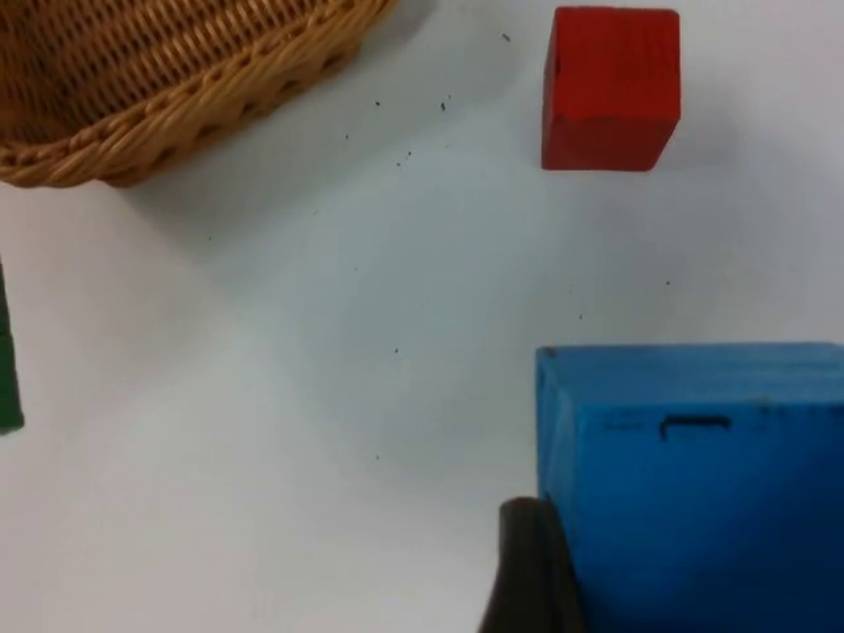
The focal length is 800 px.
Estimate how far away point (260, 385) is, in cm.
34.6
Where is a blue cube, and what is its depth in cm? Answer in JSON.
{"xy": [693, 458], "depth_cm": 9.6}
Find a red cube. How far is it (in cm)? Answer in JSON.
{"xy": [611, 111], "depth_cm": 31.2}
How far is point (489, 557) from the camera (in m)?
0.326
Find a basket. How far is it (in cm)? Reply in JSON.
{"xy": [119, 86], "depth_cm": 36.8}
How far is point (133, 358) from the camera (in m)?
0.352
